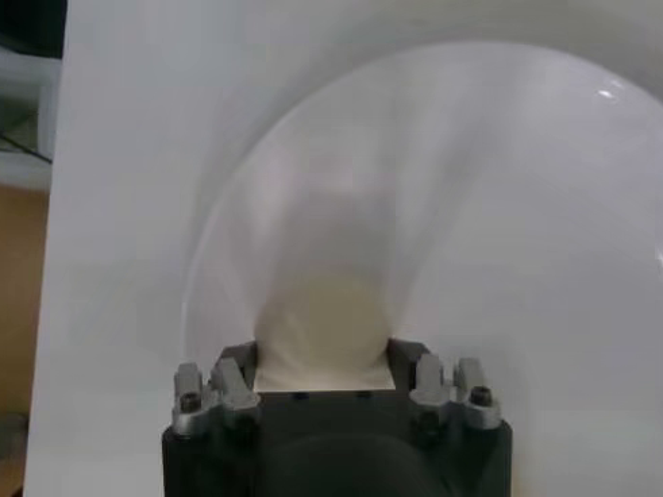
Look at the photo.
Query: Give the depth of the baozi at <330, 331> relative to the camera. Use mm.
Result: 230 millimetres from the camera.
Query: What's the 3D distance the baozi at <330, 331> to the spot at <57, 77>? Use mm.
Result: Around 772 millimetres, point to point.
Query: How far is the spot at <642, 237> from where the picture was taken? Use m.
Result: The depth is 0.258 metres.
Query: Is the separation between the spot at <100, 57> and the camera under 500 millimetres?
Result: yes
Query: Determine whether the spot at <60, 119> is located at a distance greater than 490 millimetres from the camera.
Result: no
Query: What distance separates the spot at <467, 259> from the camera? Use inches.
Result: Depth: 10.3 inches.
